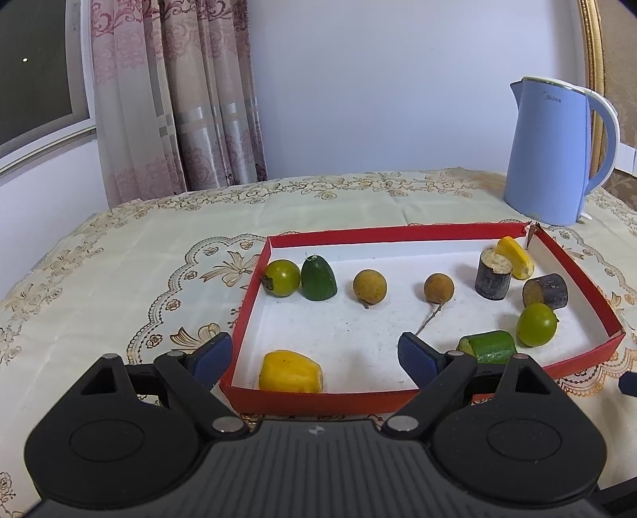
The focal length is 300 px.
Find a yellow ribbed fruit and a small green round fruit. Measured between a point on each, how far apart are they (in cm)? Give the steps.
Yellow ribbed fruit: pixel (286, 371), depth ≈ 18.0 cm
Small green round fruit: pixel (282, 275), depth ≈ 26.5 cm
Difference across the image ≈ 5.9 cm
Depth difference = 26.5 - 18.0 = 8.5 cm
Distance = √(difference across the image² + depth difference²) = √(5.9² + 8.5²) = 10.3 cm
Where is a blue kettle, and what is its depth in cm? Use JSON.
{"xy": [549, 182], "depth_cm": 34.8}
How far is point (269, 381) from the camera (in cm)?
17.6
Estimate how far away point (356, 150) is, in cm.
115.6
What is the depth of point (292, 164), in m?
1.276
